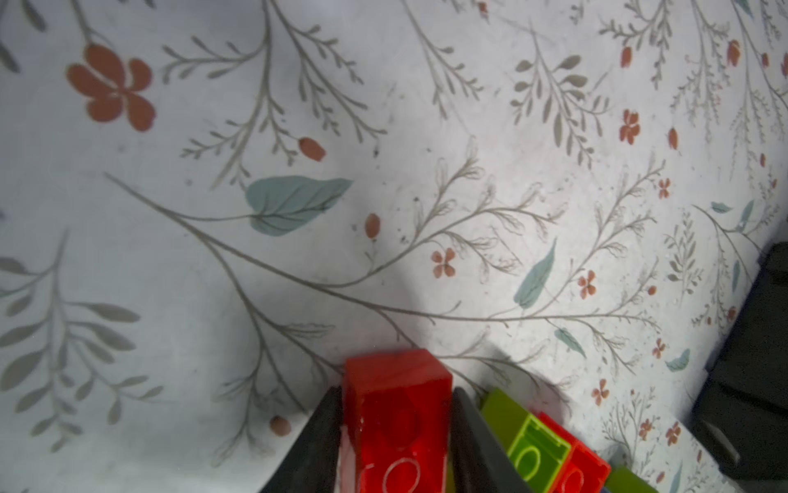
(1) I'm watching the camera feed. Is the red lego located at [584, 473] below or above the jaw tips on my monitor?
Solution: below
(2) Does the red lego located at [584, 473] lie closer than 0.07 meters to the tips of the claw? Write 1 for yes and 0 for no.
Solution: 0
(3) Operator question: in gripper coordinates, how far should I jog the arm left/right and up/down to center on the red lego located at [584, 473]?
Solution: 0.086 meters right, 0.055 meters down
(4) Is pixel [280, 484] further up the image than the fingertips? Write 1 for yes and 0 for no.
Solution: 0
